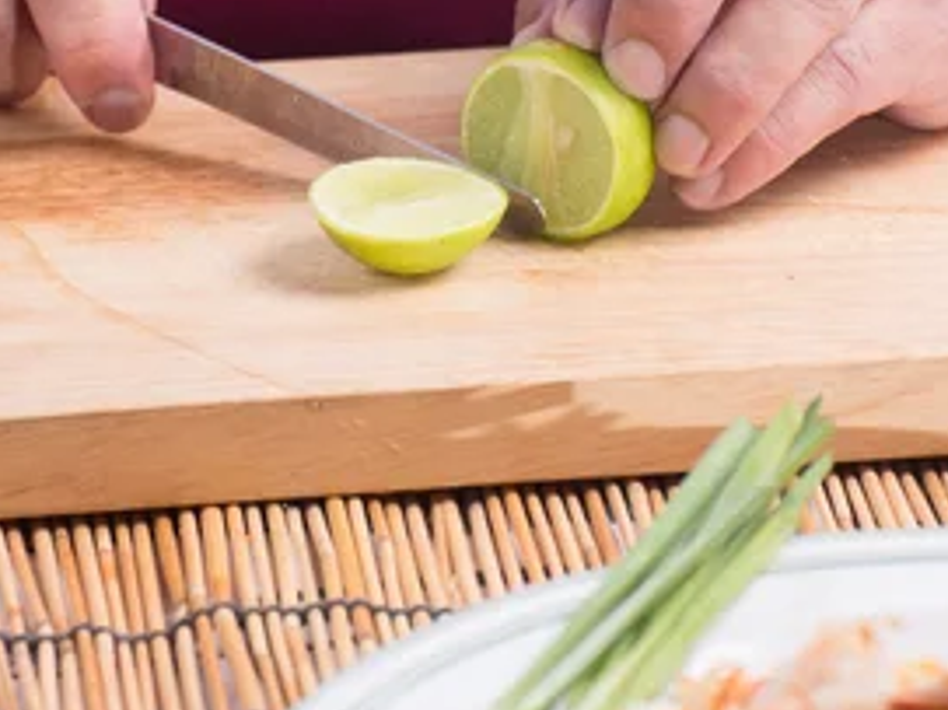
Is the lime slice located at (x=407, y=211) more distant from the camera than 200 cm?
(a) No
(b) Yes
a
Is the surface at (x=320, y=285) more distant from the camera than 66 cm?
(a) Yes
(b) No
a
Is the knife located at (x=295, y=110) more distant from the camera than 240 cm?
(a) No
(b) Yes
a
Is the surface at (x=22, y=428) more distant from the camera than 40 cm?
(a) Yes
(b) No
a
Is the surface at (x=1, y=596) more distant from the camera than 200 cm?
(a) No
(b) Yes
a
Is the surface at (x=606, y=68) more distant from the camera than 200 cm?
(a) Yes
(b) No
b
